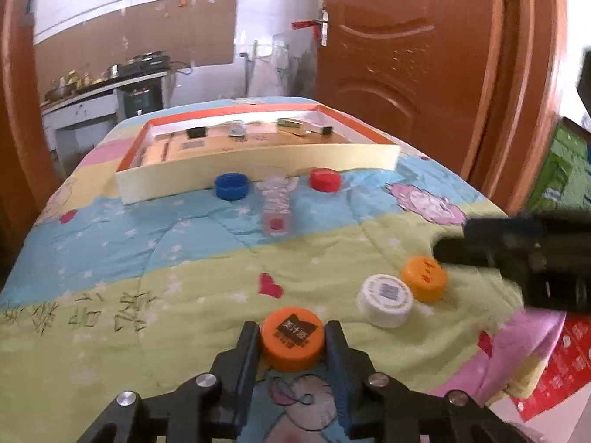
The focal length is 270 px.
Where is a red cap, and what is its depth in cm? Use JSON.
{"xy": [325, 179], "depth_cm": 23.4}
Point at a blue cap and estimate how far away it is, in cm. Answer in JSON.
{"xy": [231, 185], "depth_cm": 22.0}
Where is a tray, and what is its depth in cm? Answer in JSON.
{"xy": [252, 165], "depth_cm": 23.3}
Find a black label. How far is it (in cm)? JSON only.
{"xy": [292, 339], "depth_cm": 11.4}
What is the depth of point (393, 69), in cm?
62.0
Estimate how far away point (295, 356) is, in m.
0.11
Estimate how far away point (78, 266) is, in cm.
14.9
